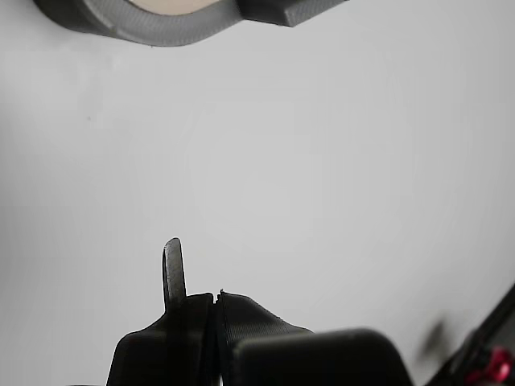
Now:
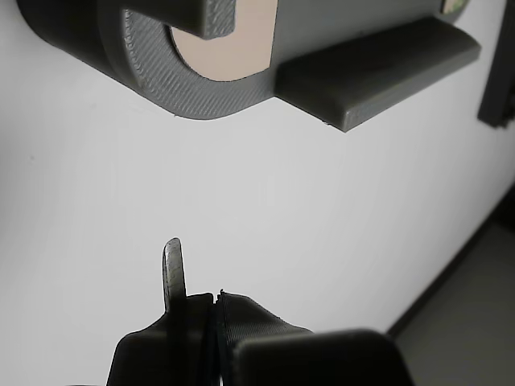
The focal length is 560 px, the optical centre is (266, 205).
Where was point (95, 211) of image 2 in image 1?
[152, 152]
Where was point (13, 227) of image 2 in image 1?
[78, 172]
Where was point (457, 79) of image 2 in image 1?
out of view
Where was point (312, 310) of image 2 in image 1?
[423, 242]
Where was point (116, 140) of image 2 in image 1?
[154, 89]
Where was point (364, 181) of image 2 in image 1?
[440, 108]
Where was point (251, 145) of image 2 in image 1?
[293, 80]
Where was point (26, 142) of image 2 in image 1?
[75, 102]
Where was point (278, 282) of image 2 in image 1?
[370, 213]
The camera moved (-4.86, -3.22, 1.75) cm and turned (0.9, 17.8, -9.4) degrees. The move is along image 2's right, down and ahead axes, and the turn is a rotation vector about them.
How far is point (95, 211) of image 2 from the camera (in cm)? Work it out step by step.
Same point in image 1: (152, 152)
Lens distortion: too large to triangulate
Depth by eye ≈ 17.4 cm
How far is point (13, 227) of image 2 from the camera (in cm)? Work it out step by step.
Same point in image 1: (78, 172)
Lens distortion: too large to triangulate
Depth by eye ≈ 14.8 cm
